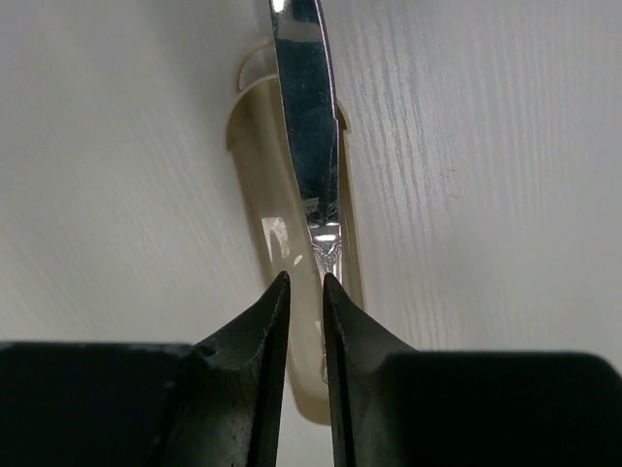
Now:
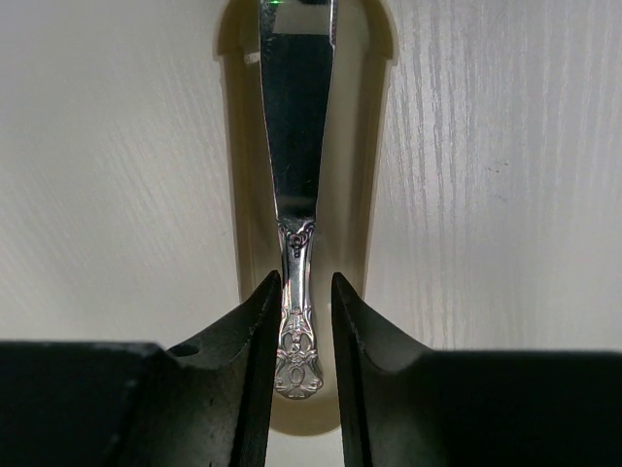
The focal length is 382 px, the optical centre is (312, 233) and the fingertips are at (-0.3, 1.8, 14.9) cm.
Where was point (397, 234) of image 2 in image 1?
[378, 234]
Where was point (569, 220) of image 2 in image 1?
[507, 209]
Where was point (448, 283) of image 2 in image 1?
[425, 282]
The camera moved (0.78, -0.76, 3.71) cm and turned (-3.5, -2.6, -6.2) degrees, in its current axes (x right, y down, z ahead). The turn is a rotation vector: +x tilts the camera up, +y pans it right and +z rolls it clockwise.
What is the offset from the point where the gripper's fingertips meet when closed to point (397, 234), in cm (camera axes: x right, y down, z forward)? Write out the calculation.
Match in image 1: (378, 234)
Lens distortion: small
With the camera's turn undone = (378, 234) rotated by (3.5, 2.6, 6.2) degrees = (397, 219)
Parallax in y = 219 - 234 = -15 px
Pixels from centre = 219 - 233 = -14 px
Depth = (focal length * move down - pixels from centre * move ahead) / parallax = (382 * (-0.76) - (-14) * 3.71) / (-15) = (-290.32 - (-51.94)) / (-15) = -238.38 / (-15) = 15.9 cm
Right of the camera = (x - centre x) * depth / focal length = (397 - 312) * 15.9 / 382 = 3.5 cm
Down from the camera = (y - centre y) * depth / focal length = (234 - 233) * 15.9 / 382 = 0.0 cm
From the fingertips = (right, down, depth) - fingertips = (3.5, 0.0, 15.9) - (-0.3, 1.8, 14.9) = (3.8, -1.8, 1.0) cm
Is that point where the fingertips would close? no
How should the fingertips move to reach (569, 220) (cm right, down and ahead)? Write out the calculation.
Match in image 1: (507, 209)
Lens distortion: small
With the camera's turn undone = (507, 209) rotated by (3.5, 2.6, 6.2) degrees = (533, 207)
Parallax in x = 533 - 569 = -36 px
Pixels from centre = 533 - 312 = 221 px
Depth = (focal length * move right - pixels from centre * move ahead) / parallax = (382 * 0.78 - 221 * 3.71) / (-36) = (297.96 - 819.91) / (-36) = -521.95 / (-36) = 14.5 cm
Right of the camera = (x - centre x) * depth / focal length = (569 - 312) * 14.5 / 382 = 9.8 cm
Down from the camera = (y - centre y) * depth / focal length = (220 - 233) * 14.5 / 382 = -0.5 cm
From the fingertips = (right, down, depth) - fingertips = (9.8, -0.5, 14.5) - (-0.3, 1.8, 14.9) = (10.1, -2.3, -0.4) cm
Is that point where the fingertips would close? no
